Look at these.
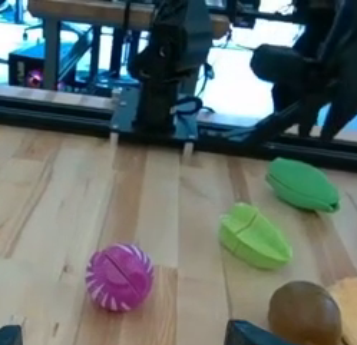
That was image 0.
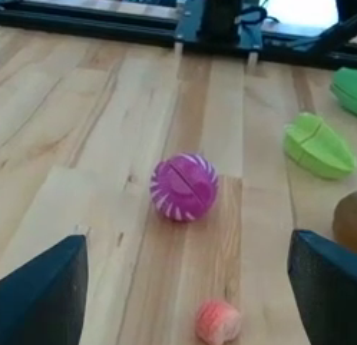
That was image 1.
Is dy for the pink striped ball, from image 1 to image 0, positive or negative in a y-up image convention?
negative
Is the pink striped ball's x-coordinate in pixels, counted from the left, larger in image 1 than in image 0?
yes
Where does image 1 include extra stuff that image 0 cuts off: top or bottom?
bottom
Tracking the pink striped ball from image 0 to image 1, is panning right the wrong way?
no
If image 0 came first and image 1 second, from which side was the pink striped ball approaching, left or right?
left
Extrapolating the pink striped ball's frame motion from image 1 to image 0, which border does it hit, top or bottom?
bottom
